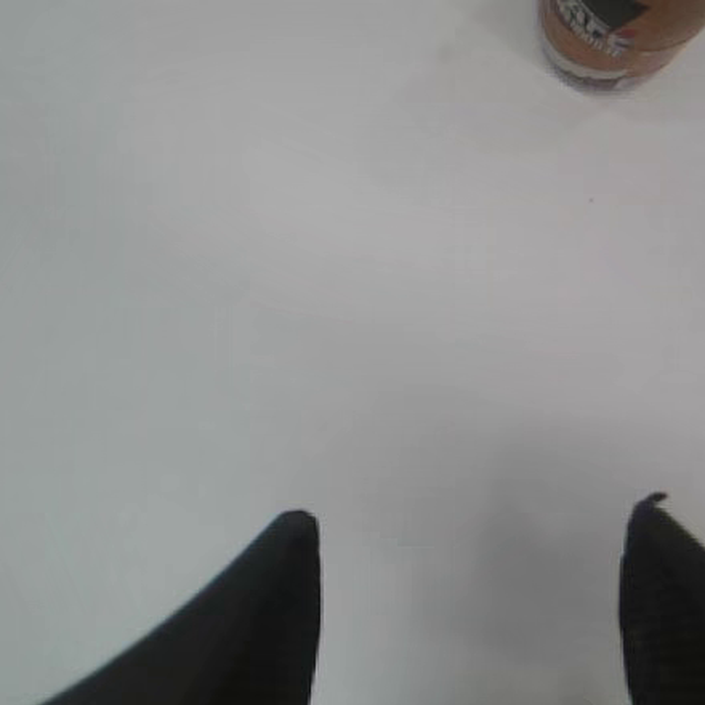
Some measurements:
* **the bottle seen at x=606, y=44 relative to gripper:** 0.047m to the right, 0.076m up and 0.187m forward
